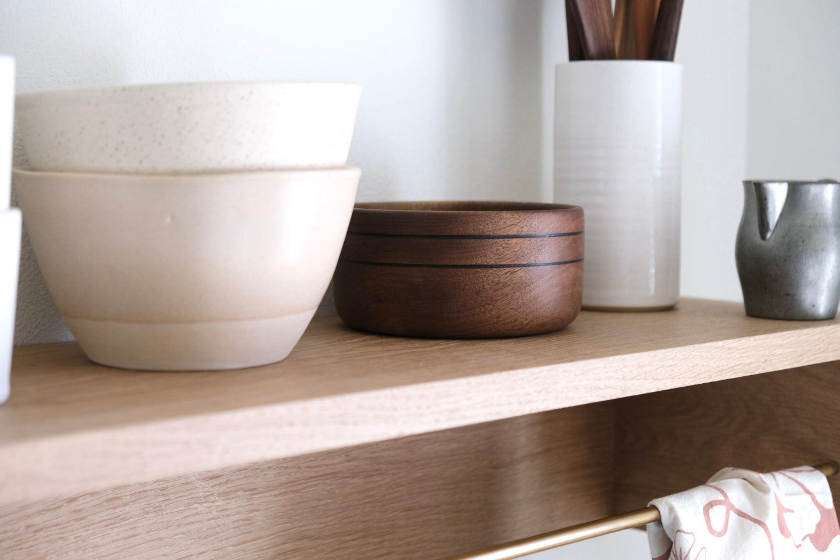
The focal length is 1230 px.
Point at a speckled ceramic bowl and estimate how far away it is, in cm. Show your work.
Location: (189, 128)
Opposite edges: (20, 130), (353, 122)
Size in the image = √((353 − 20)² + (130 − 122)²) = 333 px
True size ≈ 15.7 cm
Distance = focal length × true size ÷ size in the image = 1230 × 15.7 ÷ 333 = 58.0 cm
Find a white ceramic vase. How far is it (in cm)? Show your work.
Location: (623, 177)
Opposite edges: (611, 60), (635, 309)
Size in the image = √((635 − 611)² + (309 − 60)²) = 250 px
True size ≈ 17.1 cm
Distance = focal length × true size ÷ size in the image = 1230 × 17.1 ÷ 250 = 84.1 cm
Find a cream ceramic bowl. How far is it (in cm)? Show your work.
Location: (186, 260)
Opposite edges: (38, 260), (338, 256)
Size in the image = √((338 − 38)² + (260 − 256)²) = 300 px
True size ≈ 14.4 cm
Distance = focal length × true size ÷ size in the image = 1230 × 14.4 ÷ 300 = 59.0 cm
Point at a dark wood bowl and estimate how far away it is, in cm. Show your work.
Location: (460, 269)
Opposite edges: (336, 273), (581, 264)
Size in the image = √((581 − 336)² + (273 − 264)²) = 245 px
True size ≈ 13.9 cm
Distance = focal length × true size ÷ size in the image = 1230 × 13.9 ÷ 245 = 69.8 cm
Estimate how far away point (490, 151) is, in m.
0.912
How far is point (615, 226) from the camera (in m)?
0.835
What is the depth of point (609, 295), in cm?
83.9
